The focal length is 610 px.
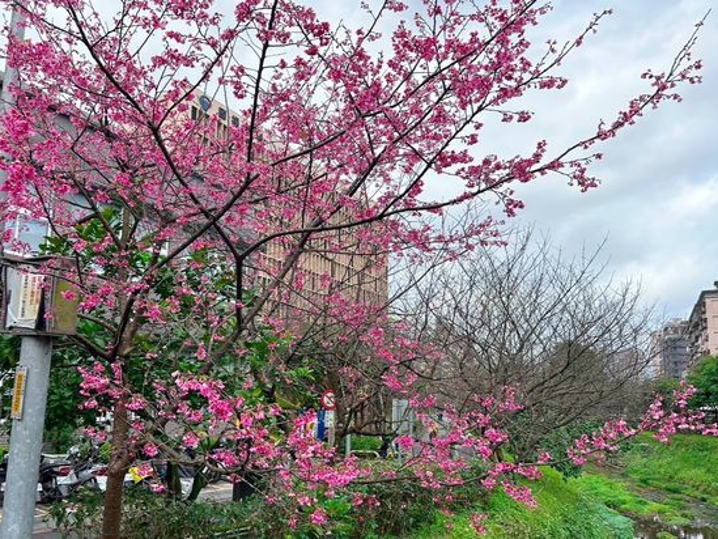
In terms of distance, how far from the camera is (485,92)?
3.53m

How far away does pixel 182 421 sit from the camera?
11.9ft

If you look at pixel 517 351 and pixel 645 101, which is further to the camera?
pixel 517 351

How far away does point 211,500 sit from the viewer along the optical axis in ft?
18.3

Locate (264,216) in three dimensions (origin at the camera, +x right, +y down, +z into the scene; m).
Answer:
(-0.82, -0.46, 5.31)

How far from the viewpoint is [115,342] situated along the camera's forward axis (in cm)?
386

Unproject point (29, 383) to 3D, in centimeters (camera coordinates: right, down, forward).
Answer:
(-158, 55, 291)

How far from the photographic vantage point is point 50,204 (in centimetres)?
452

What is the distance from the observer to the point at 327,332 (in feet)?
24.0

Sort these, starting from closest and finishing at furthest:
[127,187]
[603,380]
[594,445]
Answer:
[127,187], [594,445], [603,380]

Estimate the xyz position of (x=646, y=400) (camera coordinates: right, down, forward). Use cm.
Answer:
(1061, 485, 2268)

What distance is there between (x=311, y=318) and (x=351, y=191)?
397 centimetres

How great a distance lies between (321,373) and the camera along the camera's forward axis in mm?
8402

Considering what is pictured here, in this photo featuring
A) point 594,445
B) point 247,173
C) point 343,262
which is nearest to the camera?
point 247,173

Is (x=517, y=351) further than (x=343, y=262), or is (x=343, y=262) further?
(x=517, y=351)

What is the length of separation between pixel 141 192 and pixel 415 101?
2.08m

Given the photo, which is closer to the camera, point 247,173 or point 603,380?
point 247,173

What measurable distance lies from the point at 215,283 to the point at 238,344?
34.6 inches

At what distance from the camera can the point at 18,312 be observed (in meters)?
2.96

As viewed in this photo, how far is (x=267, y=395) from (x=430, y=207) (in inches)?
124

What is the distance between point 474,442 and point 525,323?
7227 millimetres

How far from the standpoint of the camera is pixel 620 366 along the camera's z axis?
55.0ft

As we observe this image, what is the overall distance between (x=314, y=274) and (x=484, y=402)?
8.86 ft
